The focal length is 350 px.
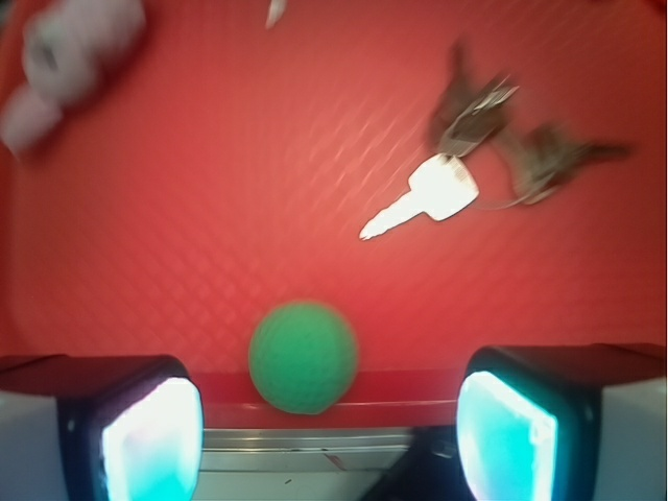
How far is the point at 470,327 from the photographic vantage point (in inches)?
6.84

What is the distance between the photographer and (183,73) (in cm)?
18.4

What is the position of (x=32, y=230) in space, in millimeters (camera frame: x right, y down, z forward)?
(-160, -14, 182)

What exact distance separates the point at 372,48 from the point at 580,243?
15.3 centimetres

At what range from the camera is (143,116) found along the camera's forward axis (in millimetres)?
183

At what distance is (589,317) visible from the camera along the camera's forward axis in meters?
0.173

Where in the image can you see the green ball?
(304, 357)

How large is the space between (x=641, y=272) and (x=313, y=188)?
186 millimetres

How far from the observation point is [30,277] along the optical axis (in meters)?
0.182

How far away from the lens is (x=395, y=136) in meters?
0.180

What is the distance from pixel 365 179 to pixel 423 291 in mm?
65

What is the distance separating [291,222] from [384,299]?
2.44 inches

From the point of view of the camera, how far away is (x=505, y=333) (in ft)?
0.568

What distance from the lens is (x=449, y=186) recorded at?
0.582ft

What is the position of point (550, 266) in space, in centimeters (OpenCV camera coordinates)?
(12.2, 0.6, 17.4)
